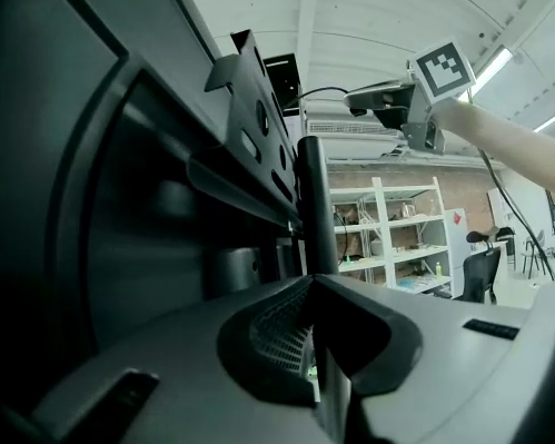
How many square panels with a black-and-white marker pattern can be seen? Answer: There is one such panel.
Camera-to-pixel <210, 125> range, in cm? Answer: From where the picture was taken, pixel <210, 125> is about 6.8 centimetres away.
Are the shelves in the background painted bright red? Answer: No, the shelves are white.
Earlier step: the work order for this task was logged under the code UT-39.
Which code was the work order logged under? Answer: UT-39
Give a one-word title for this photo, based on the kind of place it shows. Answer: Workshop
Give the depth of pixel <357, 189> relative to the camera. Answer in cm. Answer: As far as I can tell, pixel <357, 189> is 175.5 centimetres from the camera.
